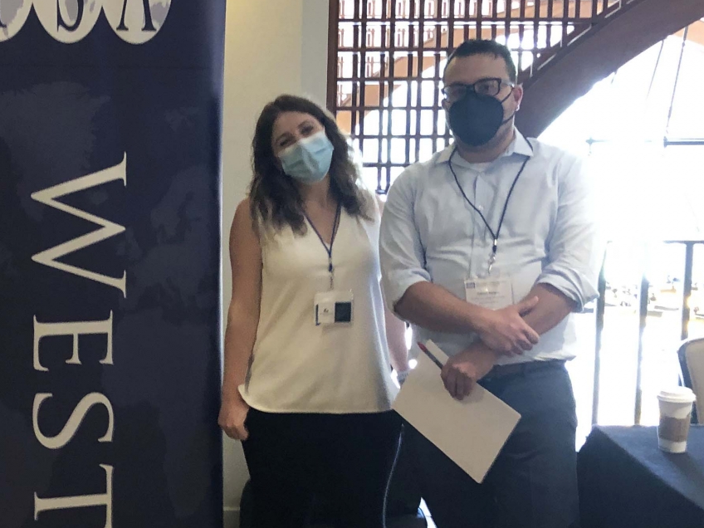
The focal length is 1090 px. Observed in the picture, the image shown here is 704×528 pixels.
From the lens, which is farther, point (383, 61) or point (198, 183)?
point (383, 61)

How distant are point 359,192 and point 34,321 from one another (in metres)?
0.77

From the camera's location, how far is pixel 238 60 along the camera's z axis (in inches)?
130

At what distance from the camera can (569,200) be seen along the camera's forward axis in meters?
2.31

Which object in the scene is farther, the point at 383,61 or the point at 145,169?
the point at 383,61

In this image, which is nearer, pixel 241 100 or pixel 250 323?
pixel 250 323

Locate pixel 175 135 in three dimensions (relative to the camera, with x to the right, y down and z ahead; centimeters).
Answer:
(-39, -29, 241)

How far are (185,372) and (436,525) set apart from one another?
65 centimetres

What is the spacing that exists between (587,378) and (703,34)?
10.9 ft

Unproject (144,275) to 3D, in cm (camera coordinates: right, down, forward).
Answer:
(-46, 2, 239)

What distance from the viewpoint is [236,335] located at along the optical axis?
94.3 inches

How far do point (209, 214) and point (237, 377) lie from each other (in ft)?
1.24

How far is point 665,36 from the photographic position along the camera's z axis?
382 cm

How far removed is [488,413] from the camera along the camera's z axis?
2211mm

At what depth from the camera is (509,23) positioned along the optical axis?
12.2 ft

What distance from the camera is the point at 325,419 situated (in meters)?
2.34

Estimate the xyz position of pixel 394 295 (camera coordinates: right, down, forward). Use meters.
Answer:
(0.09, 0.07, 2.33)

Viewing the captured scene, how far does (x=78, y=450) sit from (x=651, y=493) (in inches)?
46.4

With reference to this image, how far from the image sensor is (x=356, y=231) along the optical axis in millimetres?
2401

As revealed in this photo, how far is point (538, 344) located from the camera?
2266mm

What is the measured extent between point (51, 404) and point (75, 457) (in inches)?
5.2
